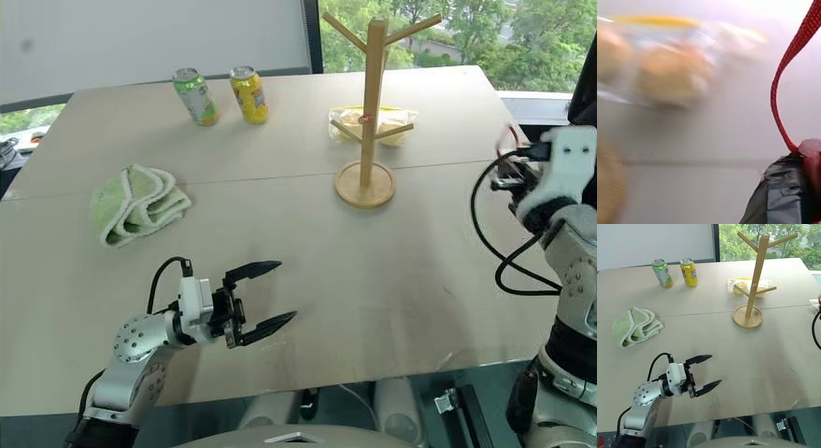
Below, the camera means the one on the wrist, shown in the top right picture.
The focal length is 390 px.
**Question:** What is the true 3D distance from the surface at <730, 29> to the surface at <616, 57>?
[1] 0.244 m
[2] 0.149 m
**Answer:** 2

**Question:** Which is nearest the camera out of the surface at <738, 24> and the surface at <611, 166>?
[1] the surface at <738, 24>
[2] the surface at <611, 166>
**Answer:** 2

**Question:** How far is the surface at <616, 57> from where the picture was taken?
[1] 0.598 m
[2] 0.403 m
**Answer:** 2

**Question:** Please report the distance between the lens and the surface at <637, 105>.
[1] 0.617 m
[2] 0.394 m
[3] 0.967 m
[4] 0.251 m
**Answer:** 2

**Question:** i need the depth for the surface at <730, 29>
[1] 0.228 m
[2] 0.482 m
**Answer:** 2

**Question:** Guess how far the surface at <598, 41> is from the lens.
[1] 1.786 m
[2] 3.731 m
[3] 0.409 m
[4] 0.855 m
**Answer:** 3

